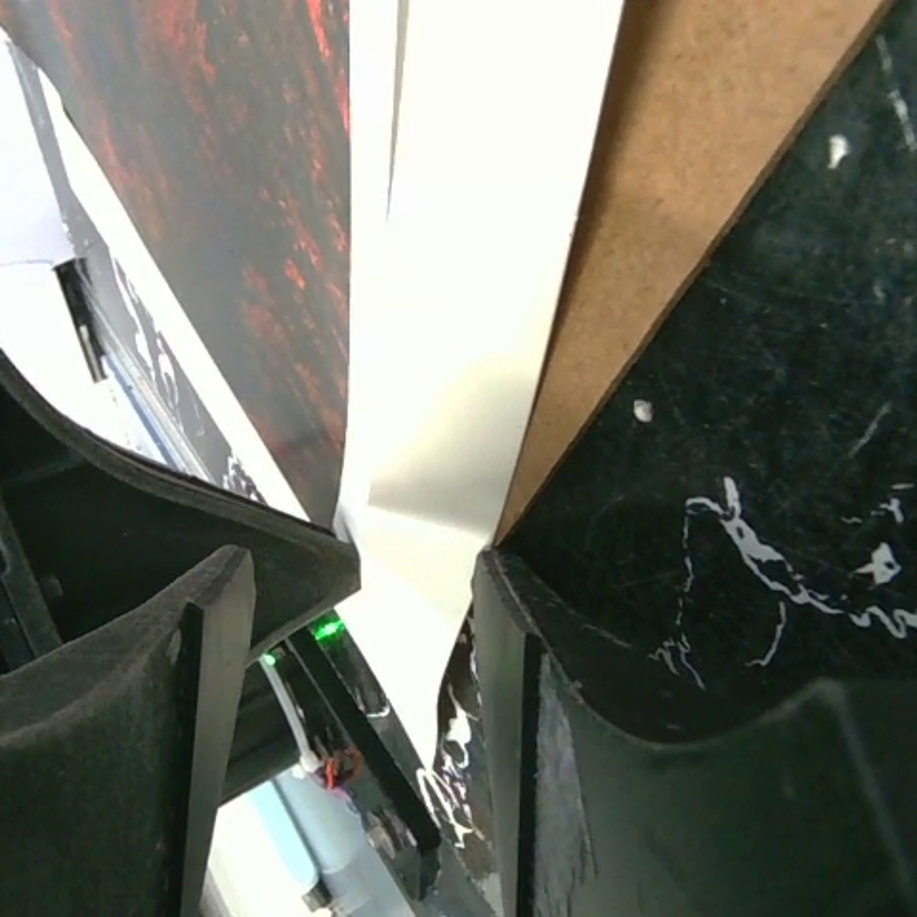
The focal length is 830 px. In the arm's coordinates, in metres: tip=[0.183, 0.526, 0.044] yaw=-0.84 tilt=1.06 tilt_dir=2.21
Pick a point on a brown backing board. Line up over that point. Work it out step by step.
Brown backing board: at (728, 65)
Going straight down, the gripper lands at: (453, 521)
Gap right in the picture ≈ 0.034 m
Gap up in the picture ≈ 0.093 m
Picture right, in the arm's axes = (cos(yaw), sin(yaw)) = (cos(-0.84), sin(-0.84)) = (0.667, -0.745)
Picture up, in the arm's axes = (-sin(yaw), cos(yaw)) = (0.745, 0.667)
Move = gap right * picture right + gap up * picture up = 0.034 * (0.667, -0.745) + 0.093 * (0.745, 0.667) = (0.092, 0.037) m
Target = tip + move = (0.183, 0.526) + (0.092, 0.037) = (0.275, 0.563) m
Distance to move = sqrt(0.092^2 + 0.037^2) = 0.099 m
Lined up before the move (within 0.02 m)? 0.099 >= 0.02, so no
